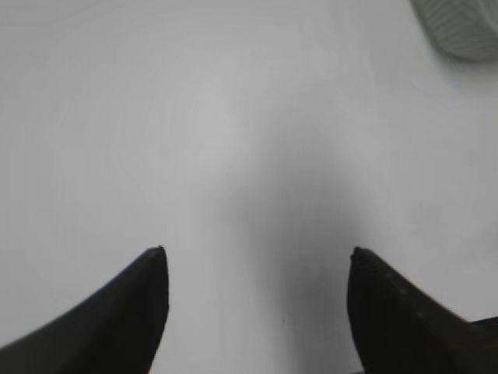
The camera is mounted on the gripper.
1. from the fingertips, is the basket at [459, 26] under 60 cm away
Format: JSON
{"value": true}
